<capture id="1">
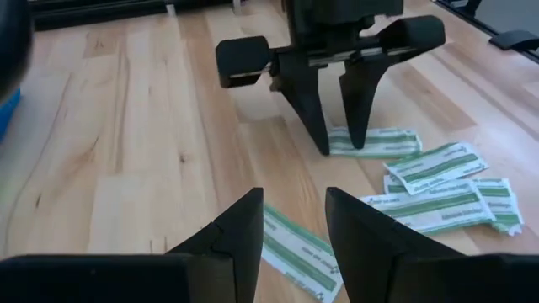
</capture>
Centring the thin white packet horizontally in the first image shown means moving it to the left.
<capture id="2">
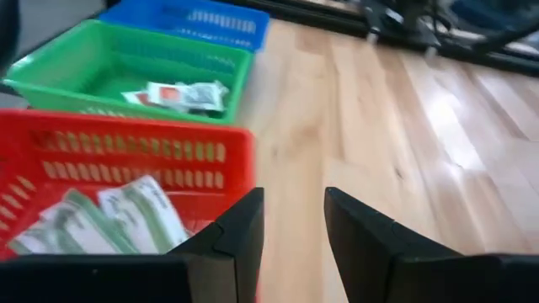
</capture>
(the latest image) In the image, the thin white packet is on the left.
